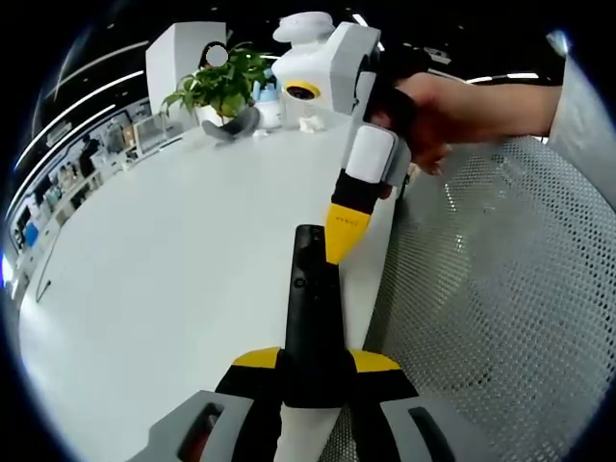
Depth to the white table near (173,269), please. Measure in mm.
174 mm.

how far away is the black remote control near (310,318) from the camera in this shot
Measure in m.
0.113 m.

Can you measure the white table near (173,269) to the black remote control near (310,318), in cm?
16.1 cm.

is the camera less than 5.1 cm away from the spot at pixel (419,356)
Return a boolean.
False

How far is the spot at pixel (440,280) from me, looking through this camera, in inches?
5.6 in.

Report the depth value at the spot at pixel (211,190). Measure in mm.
283 mm.

